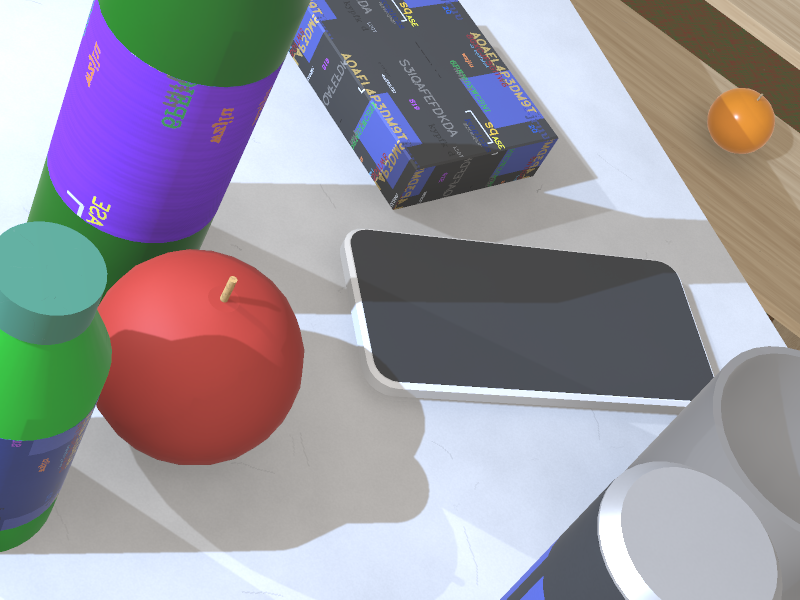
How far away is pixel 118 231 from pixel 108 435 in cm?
6.7

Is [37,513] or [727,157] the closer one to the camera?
[37,513]

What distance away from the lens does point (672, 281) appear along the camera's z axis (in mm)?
628

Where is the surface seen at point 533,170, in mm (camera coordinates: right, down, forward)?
(57, -56, 641)

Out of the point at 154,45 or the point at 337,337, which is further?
the point at 337,337

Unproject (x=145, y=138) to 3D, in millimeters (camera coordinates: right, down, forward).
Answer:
(-77, -49, 454)

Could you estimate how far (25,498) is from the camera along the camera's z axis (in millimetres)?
429

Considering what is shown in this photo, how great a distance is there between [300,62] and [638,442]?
211 mm

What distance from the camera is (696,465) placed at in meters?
0.49

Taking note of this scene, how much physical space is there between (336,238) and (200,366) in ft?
0.47

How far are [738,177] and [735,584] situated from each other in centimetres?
143.0

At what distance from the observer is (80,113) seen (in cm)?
46.4

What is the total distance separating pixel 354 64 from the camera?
0.60 m

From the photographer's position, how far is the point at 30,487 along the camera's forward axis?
424 millimetres

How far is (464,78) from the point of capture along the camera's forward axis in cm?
62.6

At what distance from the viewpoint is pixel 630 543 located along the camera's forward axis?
370mm

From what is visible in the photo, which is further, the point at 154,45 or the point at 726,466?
the point at 726,466
